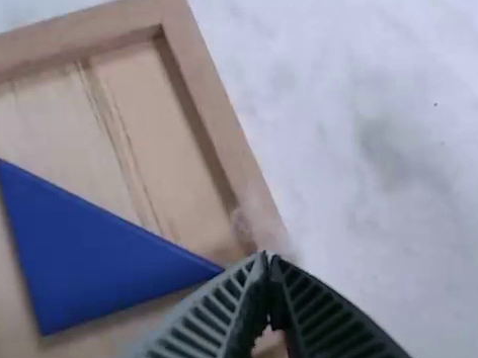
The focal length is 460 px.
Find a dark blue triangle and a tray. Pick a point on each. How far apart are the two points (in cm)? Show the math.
Dark blue triangle: at (83, 257), depth ≈ 12.7 cm
Tray: at (209, 114), depth ≈ 13.9 cm
Offset in the image plane ≈ 5.2 cm
Depth offset = 13.9 - 12.7 = 1.2 cm
Distance = √(offset in the image plane² + depth offset²) = √(5.2² + 1.2²) = 5.3 cm
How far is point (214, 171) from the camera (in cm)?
13.7
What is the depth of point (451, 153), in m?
0.15
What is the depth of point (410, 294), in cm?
14.3
